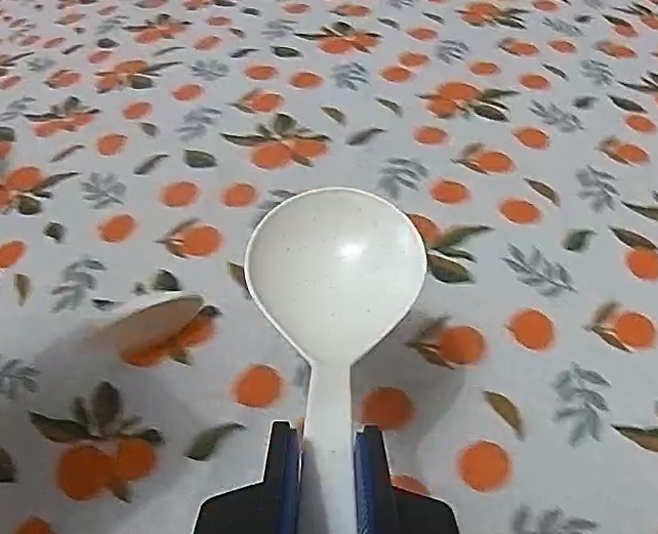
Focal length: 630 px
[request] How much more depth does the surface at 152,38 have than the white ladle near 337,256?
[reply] The surface at 152,38 is 29.7 cm farther back.
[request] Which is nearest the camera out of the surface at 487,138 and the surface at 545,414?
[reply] The surface at 545,414 is closer to the camera.
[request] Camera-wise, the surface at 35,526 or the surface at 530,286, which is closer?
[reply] The surface at 35,526, it seems.
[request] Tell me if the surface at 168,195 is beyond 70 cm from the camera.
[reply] no
